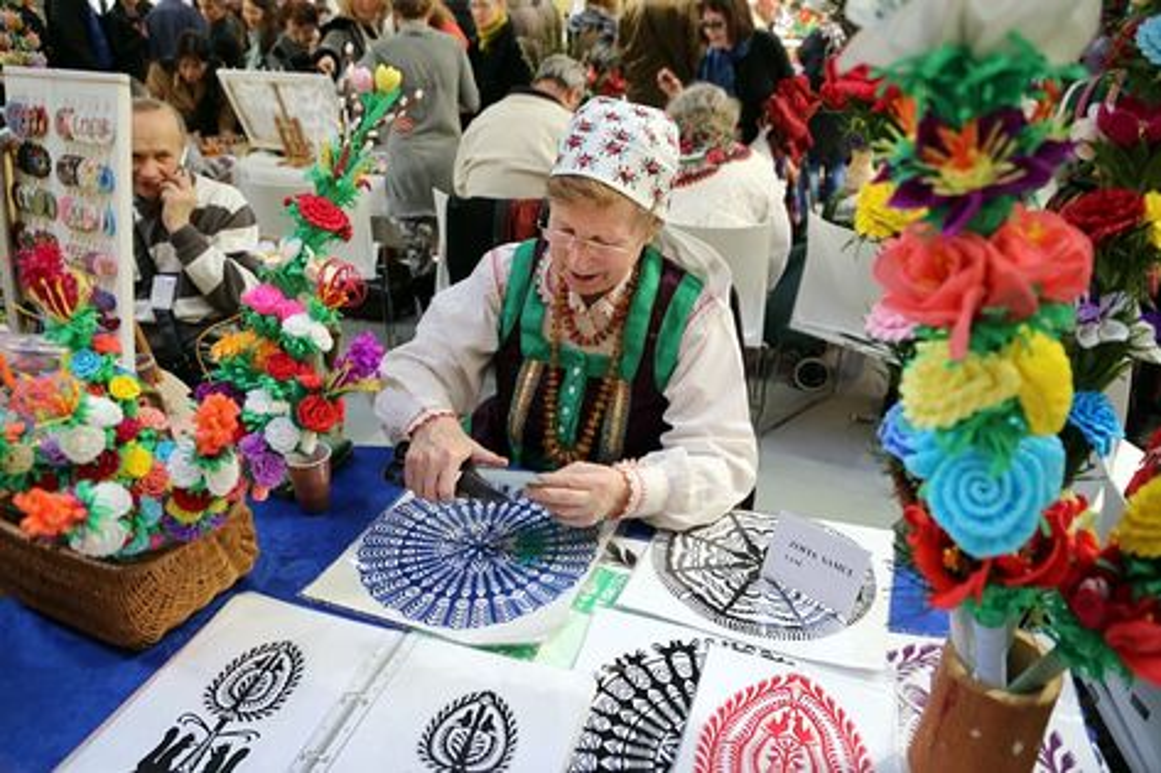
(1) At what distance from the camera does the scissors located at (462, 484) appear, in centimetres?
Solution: 173.9 cm
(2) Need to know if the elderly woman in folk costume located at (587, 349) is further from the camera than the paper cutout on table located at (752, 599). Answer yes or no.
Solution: yes
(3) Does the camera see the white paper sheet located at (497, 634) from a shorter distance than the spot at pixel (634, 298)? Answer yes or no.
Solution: yes
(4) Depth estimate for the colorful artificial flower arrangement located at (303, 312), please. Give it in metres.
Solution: 1.602 m
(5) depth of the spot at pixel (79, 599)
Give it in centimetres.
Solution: 147.0 cm
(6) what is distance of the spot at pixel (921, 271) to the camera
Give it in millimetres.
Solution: 1046 mm
